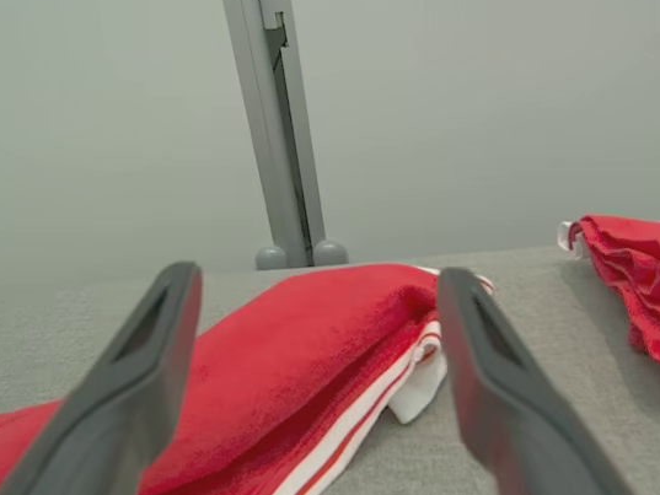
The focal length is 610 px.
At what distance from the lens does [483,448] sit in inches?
3.25

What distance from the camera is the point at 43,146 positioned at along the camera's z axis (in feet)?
2.188

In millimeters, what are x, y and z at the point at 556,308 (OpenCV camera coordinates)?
(123, 33, 323)

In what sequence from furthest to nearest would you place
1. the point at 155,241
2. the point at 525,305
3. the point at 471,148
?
the point at 155,241 > the point at 471,148 > the point at 525,305

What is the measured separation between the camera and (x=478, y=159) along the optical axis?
0.639 m

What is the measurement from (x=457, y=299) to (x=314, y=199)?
583 millimetres

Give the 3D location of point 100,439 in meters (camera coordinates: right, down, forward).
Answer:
(-0.028, 0.023, 0.071)

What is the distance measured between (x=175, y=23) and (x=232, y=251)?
25.8 centimetres

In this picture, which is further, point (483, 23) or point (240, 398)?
point (483, 23)

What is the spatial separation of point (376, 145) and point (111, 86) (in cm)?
29.0

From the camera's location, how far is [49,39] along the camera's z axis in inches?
24.19

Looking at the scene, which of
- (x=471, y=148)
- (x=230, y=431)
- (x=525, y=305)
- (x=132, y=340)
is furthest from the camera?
(x=471, y=148)

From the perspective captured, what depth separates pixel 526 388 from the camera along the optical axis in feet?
0.259

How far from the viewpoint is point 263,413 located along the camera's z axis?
0.227 metres

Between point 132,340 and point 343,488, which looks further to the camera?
point 343,488

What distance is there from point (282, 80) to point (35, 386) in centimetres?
42.1

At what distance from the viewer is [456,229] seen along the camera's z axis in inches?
26.70

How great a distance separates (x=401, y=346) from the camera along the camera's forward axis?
0.837ft

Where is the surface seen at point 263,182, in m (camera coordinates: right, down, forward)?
(-0.075, -0.075, 0.673)

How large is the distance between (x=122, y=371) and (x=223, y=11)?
1.892ft

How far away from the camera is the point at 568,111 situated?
1.995 ft

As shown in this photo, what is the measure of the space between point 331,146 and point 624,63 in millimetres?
304

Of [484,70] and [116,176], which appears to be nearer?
[484,70]
